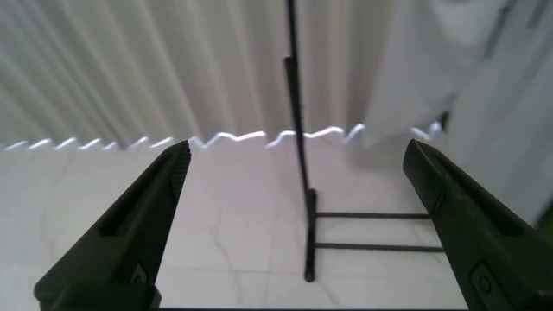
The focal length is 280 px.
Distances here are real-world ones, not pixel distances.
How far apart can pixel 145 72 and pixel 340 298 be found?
1.366 meters

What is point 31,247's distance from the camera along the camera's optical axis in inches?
50.91

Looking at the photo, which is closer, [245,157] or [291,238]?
[291,238]

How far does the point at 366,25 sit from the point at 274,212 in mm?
893

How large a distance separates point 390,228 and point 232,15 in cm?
110.8

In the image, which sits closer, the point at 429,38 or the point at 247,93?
the point at 429,38

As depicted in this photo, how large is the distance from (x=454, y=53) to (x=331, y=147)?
939mm

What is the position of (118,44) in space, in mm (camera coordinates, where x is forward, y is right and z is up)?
(1329, -749, 537)

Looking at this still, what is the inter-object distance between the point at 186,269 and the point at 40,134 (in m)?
1.455

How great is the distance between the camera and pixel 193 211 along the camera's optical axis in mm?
1337

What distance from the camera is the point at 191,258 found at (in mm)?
1155

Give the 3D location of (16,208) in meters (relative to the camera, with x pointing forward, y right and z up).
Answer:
(1.495, -1.393, -0.281)

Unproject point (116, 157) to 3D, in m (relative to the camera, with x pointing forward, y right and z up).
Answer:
(1.709, -0.976, -0.007)

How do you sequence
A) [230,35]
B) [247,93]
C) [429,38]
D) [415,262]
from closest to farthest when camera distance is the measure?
[429,38] < [415,262] < [230,35] < [247,93]

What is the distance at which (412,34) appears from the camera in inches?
26.75

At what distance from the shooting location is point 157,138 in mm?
1748

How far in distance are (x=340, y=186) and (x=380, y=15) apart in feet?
2.464

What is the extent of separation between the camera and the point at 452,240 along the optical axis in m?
0.156

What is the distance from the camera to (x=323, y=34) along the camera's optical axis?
1.230 metres

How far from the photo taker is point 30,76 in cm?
145.6

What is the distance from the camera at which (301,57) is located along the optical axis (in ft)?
4.296

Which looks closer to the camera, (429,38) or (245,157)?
(429,38)

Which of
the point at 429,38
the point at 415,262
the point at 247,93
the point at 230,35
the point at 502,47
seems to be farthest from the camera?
the point at 247,93
